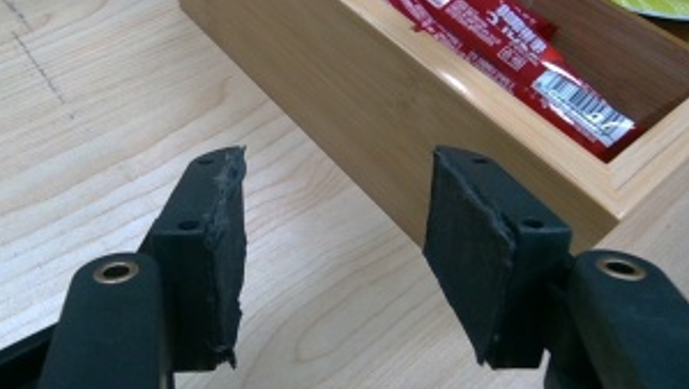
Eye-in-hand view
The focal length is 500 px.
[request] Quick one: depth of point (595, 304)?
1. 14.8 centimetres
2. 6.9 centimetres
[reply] 2. 6.9 centimetres
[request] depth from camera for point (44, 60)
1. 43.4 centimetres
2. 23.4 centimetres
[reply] 2. 23.4 centimetres
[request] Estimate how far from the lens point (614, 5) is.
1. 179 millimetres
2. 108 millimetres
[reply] 1. 179 millimetres
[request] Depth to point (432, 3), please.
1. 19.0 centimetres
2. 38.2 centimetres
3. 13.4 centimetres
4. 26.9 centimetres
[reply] 1. 19.0 centimetres
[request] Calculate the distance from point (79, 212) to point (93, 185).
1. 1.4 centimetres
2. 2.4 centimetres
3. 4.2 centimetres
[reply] 1. 1.4 centimetres
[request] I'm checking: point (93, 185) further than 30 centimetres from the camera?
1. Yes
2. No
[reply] 2. No
